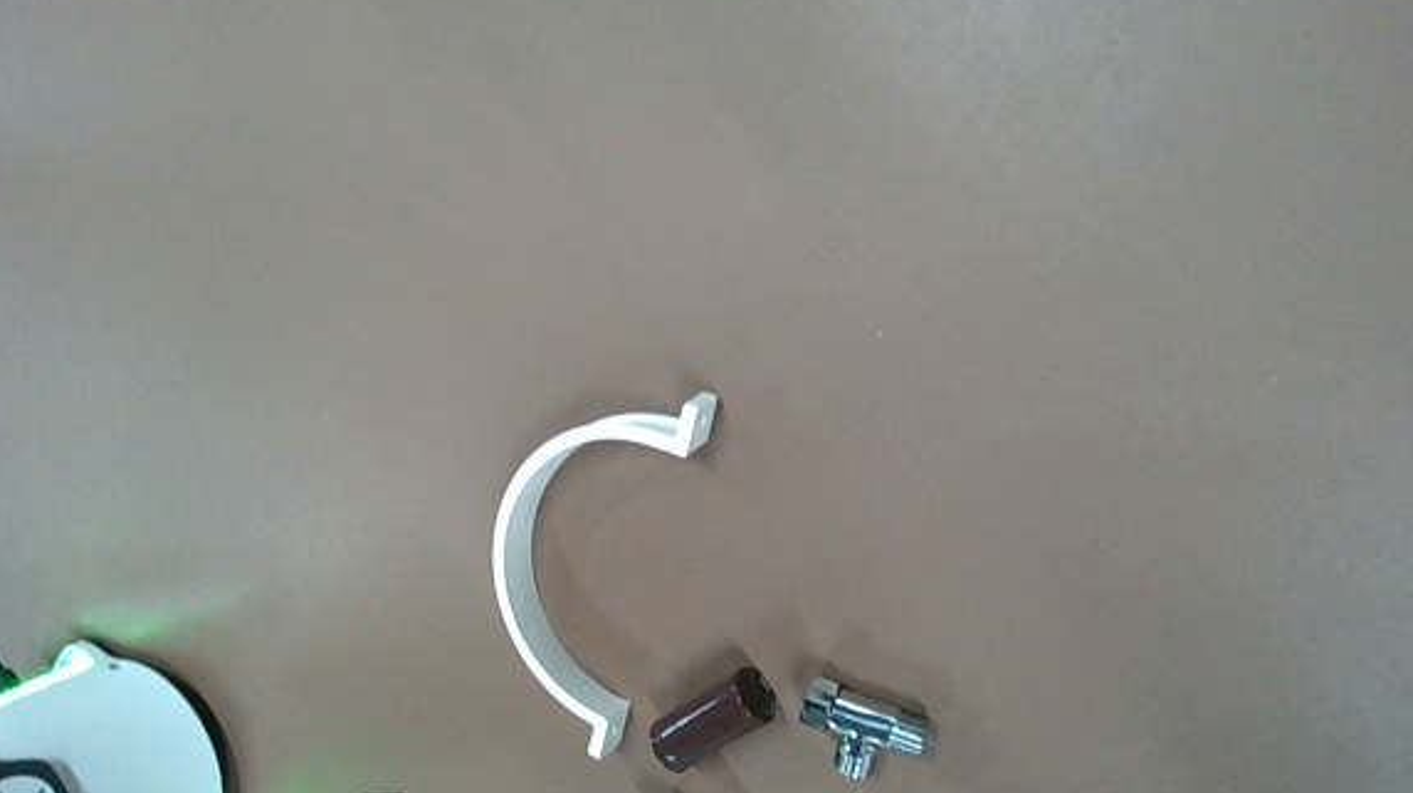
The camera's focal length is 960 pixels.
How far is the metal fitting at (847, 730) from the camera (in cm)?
44.5
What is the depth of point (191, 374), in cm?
57.7
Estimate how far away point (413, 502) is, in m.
0.534
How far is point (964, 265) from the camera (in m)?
0.398
